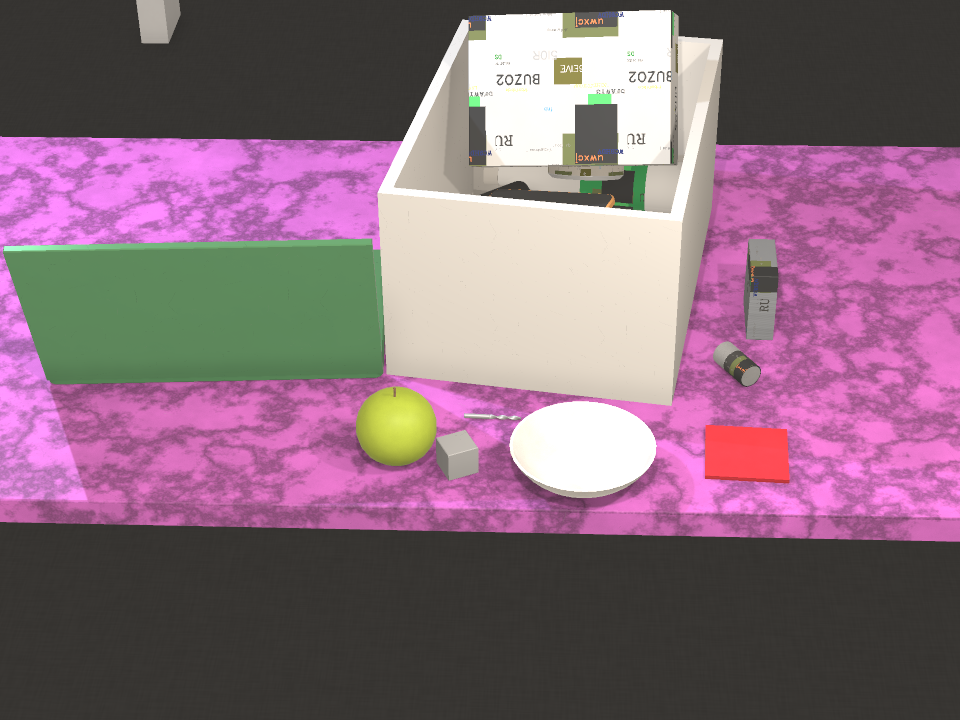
### What is the distance between the camera and the bowl at <582, 448>?
The depth is 6.1 ft.

### Of the spot at <857, 692> and the cube at <457, 455>, which is a longer way from the camera?
My answer is the spot at <857, 692>.

### How far off is the box at <760, 289> from whoever took this picture?
That's 6.5 ft.

